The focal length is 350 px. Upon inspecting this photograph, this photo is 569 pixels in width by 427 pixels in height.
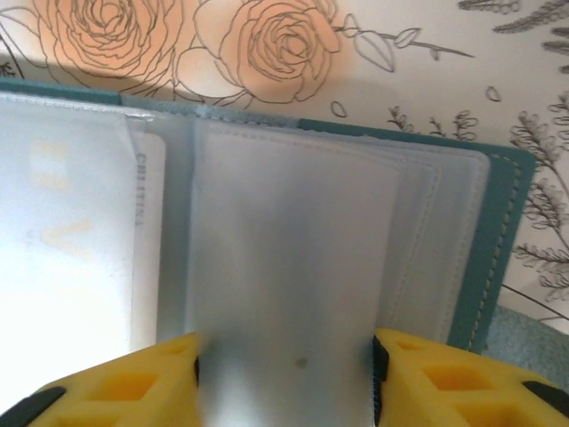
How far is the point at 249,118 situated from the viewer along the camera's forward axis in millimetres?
86

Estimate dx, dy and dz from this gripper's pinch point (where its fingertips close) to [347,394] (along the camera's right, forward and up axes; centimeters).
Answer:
(1.5, 0.0, -1.4)

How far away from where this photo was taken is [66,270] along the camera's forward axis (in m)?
0.09

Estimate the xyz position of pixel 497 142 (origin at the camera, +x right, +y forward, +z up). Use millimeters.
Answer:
(53, 87, 18)

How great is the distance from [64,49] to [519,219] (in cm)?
12.2

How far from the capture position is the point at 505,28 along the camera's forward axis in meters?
0.08

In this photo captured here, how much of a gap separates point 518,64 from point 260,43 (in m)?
0.06

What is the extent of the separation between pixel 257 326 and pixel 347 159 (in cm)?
4.7

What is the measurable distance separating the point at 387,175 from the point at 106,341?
8.7 cm

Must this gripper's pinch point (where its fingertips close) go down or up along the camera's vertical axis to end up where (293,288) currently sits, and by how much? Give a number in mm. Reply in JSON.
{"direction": "up", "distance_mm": 17}

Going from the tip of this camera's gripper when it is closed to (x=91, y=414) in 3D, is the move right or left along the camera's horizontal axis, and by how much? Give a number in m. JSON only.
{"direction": "left", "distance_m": 0.034}

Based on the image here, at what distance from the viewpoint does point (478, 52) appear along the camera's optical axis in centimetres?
8.2

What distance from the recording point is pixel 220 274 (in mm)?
86

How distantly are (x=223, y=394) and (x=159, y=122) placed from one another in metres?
0.07

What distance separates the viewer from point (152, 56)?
0.09 meters

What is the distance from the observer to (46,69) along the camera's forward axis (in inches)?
3.39

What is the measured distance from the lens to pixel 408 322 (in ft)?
0.30

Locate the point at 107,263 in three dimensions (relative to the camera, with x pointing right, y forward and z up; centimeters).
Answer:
(-4.7, 9.0, -1.3)

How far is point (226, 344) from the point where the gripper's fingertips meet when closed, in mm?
17

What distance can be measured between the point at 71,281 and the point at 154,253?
0.02 meters

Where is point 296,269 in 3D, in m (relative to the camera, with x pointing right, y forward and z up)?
(0.002, 0.084, -0.014)

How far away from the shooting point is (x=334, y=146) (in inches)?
3.16
